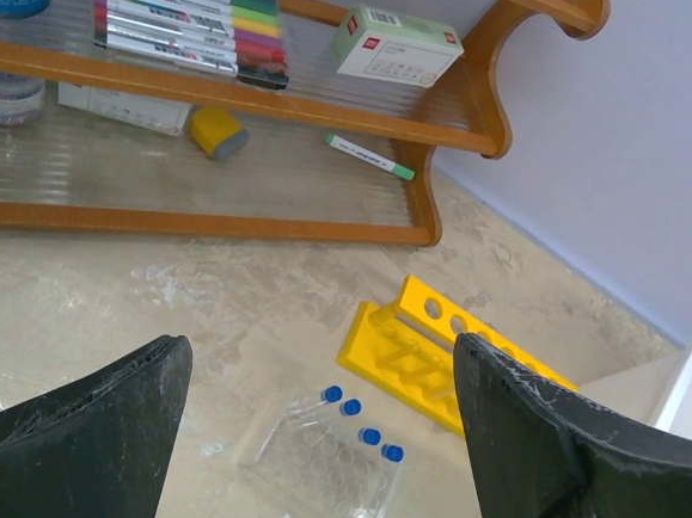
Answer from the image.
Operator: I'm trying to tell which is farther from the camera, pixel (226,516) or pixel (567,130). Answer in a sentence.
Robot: Comparing how far pixel (226,516) and pixel (567,130) are from the camera, the farther is pixel (567,130).
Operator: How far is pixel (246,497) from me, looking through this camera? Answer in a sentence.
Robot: The depth of pixel (246,497) is 43.0 cm.
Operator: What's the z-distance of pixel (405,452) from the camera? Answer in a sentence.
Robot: The z-distance from the camera to pixel (405,452) is 51.9 cm.
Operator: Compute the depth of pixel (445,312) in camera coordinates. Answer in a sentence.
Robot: The z-distance from the camera to pixel (445,312) is 49.8 cm.
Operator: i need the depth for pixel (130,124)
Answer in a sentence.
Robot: Relative to the camera, pixel (130,124) sits at a depth of 51.5 cm.
